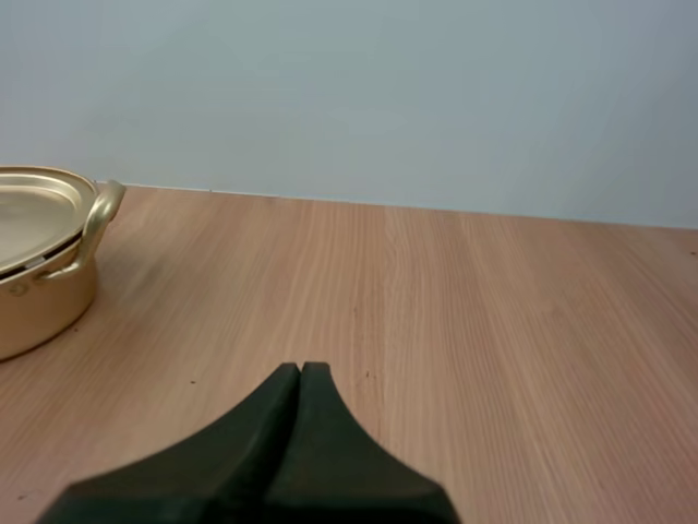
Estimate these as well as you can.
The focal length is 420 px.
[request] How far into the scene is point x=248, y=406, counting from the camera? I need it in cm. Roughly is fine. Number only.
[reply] 9
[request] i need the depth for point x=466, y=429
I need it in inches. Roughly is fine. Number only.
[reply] 10
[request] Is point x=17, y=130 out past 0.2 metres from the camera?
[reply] Yes.
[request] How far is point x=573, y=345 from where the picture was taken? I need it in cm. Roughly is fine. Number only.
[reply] 31
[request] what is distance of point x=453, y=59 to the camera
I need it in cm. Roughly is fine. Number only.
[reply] 39
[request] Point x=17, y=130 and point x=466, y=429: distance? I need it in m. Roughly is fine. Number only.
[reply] 0.54
